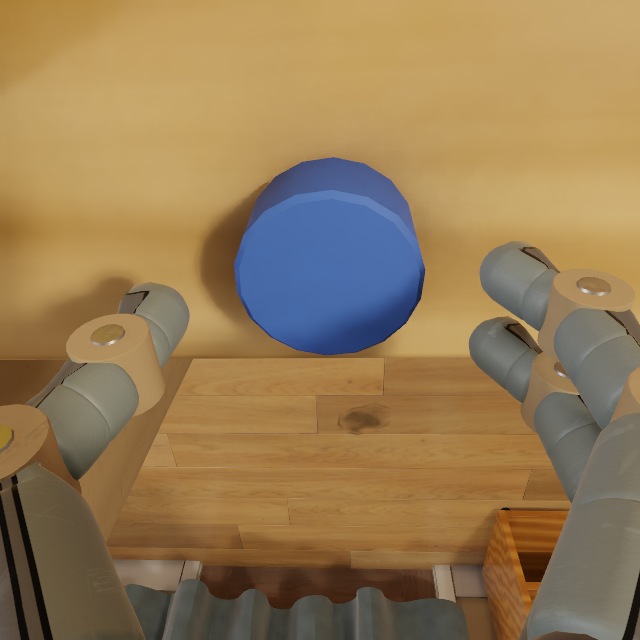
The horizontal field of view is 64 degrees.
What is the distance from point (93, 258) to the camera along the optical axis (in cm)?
15.6

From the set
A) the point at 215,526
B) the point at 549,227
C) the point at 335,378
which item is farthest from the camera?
the point at 215,526

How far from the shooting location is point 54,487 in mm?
71

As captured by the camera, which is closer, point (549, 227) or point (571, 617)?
point (571, 617)

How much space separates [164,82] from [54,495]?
0.100 metres

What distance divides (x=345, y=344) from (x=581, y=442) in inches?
2.54

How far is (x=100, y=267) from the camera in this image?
157mm

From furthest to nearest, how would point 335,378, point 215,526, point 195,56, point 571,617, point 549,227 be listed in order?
point 215,526 > point 335,378 > point 549,227 > point 195,56 > point 571,617

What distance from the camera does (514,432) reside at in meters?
1.332

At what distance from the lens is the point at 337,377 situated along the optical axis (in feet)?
4.089

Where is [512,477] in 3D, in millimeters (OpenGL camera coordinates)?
(542, -444, -1437)

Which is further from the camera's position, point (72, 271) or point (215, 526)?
point (215, 526)

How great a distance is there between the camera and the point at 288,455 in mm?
1421

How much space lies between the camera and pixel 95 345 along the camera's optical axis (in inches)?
3.80

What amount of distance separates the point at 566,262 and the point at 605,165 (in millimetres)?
29

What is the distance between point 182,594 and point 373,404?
78.1cm

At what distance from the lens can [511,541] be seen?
141.1 cm

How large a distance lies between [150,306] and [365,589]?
5.103 feet

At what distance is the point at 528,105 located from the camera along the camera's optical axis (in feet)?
0.412

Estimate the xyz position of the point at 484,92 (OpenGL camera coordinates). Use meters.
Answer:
(0.040, 0.055, -0.124)

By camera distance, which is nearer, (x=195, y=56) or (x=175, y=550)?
(x=195, y=56)

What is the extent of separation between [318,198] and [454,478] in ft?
4.819

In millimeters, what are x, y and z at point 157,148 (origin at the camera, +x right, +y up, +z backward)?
(-43, 45, -135)
